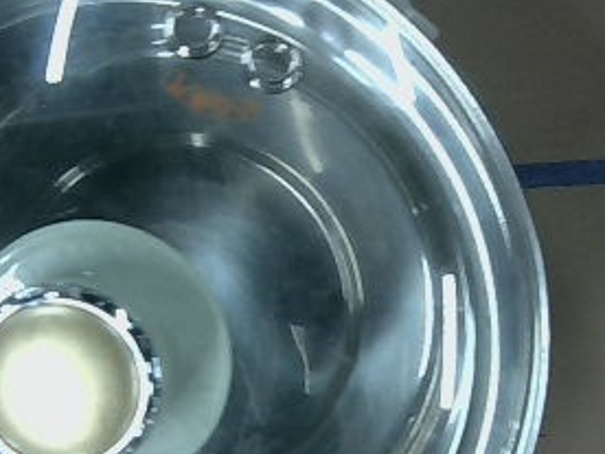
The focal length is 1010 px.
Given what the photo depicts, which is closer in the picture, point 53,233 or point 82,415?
point 82,415

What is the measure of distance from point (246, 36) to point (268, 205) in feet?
0.28

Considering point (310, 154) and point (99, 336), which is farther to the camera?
point (310, 154)

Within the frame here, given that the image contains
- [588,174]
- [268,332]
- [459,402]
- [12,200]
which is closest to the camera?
[459,402]

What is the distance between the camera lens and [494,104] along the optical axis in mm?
411

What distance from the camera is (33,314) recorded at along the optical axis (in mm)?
229

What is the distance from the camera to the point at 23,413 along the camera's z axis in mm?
230

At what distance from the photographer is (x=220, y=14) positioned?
303 millimetres

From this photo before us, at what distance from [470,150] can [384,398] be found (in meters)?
0.12

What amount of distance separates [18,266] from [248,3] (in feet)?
0.34

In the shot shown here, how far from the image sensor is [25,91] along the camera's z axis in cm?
33.5

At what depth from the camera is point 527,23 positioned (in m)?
0.41

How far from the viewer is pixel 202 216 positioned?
381mm

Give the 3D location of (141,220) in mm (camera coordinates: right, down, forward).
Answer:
(-59, -2, 379)

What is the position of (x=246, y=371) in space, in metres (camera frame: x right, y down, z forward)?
(-0.021, 0.055, 0.385)

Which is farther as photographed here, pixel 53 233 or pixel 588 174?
pixel 588 174

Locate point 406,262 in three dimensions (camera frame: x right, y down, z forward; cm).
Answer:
(3.7, 1.3, 36.0)

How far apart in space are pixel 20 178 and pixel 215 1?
0.10m

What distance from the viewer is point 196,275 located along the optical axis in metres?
0.26

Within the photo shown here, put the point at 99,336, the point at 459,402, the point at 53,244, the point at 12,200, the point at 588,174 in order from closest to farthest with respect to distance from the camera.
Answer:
the point at 99,336, the point at 53,244, the point at 459,402, the point at 12,200, the point at 588,174

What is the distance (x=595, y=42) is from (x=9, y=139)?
0.752 ft

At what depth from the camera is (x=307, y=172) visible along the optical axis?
0.37m

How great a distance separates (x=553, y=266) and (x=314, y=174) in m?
0.11
